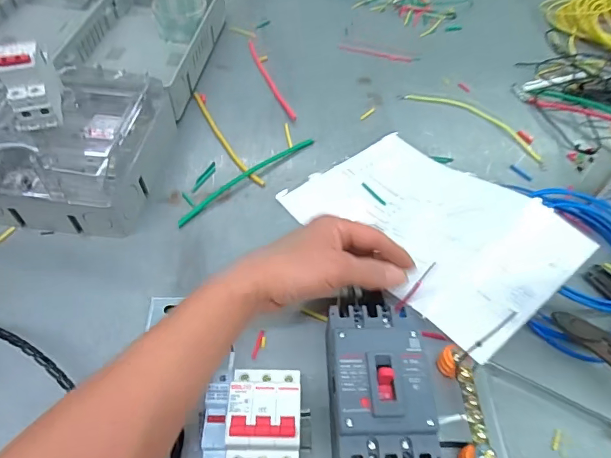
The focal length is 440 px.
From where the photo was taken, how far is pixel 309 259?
0.340m

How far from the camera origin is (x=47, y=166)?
438mm

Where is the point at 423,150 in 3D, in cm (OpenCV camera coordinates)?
(16.5, -11.0, 61.0)

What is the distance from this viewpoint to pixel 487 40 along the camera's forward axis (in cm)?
78.5

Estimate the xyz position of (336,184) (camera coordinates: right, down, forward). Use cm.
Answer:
(4.0, -5.7, 56.0)

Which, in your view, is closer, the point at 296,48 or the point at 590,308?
the point at 590,308

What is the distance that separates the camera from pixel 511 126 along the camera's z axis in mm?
647

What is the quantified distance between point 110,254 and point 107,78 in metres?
0.260

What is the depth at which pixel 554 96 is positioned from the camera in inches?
26.31

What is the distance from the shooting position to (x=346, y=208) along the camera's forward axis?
0.536m

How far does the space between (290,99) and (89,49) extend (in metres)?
0.322

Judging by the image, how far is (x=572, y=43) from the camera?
0.756 meters

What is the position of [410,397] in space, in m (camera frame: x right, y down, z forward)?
(0.080, 0.128, 0.331)

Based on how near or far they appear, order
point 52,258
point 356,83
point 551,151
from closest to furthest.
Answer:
1. point 52,258
2. point 551,151
3. point 356,83

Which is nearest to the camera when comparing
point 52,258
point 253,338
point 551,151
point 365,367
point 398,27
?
point 365,367

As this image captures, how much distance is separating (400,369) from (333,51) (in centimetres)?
57.6

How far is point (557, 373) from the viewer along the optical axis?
16.70 inches

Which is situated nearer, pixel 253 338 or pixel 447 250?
pixel 253 338

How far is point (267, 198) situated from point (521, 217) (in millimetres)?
294

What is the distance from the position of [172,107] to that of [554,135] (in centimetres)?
54.8

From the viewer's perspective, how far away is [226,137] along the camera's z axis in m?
0.595

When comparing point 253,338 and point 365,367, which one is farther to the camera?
point 253,338

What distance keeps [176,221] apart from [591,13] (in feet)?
2.664
